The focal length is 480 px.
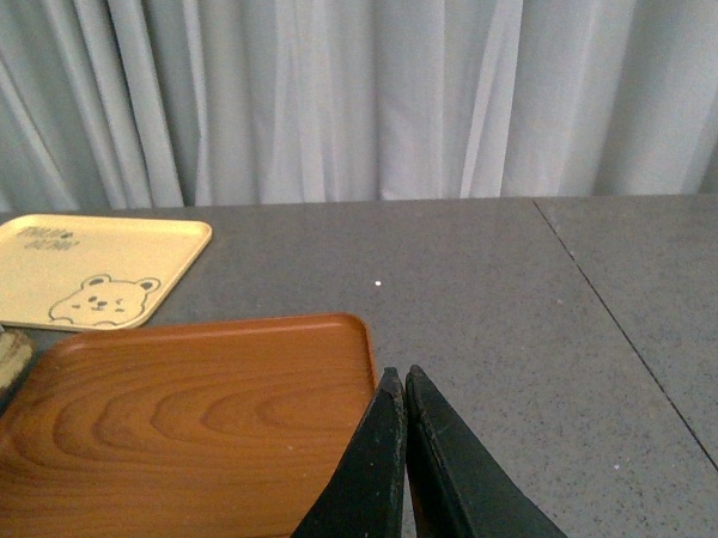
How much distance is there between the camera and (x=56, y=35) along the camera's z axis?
1.916 feet

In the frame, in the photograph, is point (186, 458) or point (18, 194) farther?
point (18, 194)

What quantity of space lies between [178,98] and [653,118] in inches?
25.56

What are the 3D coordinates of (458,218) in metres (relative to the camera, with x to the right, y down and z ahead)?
(0.142, -0.072, 0.679)

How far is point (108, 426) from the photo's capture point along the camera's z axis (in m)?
0.381

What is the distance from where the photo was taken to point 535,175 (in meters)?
0.686

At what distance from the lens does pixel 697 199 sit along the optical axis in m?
0.712

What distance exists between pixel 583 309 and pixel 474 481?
48.0cm

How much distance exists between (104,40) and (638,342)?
27.31 inches

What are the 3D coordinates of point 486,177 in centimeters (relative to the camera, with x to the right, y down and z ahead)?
(18.4, -13.2, 68.7)

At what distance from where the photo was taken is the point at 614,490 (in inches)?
12.72

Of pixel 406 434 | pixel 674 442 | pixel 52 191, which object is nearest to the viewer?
pixel 406 434

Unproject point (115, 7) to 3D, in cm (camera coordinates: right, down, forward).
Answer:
(-28.9, -31.1, 56.7)

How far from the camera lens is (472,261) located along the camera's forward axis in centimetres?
57.7

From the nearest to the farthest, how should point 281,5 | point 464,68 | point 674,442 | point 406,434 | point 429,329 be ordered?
point 406,434, point 674,442, point 429,329, point 281,5, point 464,68

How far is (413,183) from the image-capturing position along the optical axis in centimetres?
69.2

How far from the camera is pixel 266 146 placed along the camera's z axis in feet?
2.184

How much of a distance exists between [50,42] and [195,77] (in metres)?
0.184

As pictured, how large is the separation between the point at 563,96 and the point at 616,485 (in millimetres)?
481

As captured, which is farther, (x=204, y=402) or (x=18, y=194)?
(x=18, y=194)

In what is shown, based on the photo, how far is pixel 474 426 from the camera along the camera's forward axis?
0.372 metres

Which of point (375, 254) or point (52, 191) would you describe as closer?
point (375, 254)
